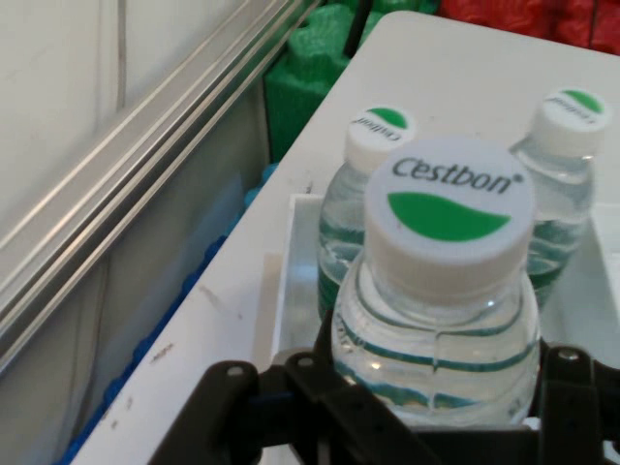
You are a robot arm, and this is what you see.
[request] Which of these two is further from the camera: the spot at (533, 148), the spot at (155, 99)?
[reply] The spot at (155, 99) is further away.
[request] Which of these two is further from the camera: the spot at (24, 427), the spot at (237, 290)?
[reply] The spot at (24, 427) is further away.
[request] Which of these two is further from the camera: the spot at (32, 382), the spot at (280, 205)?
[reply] The spot at (32, 382) is further away.
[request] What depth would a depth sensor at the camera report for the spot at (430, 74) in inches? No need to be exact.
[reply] Around 24 inches.
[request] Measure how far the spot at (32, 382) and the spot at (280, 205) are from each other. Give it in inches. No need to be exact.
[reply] Around 14 inches.
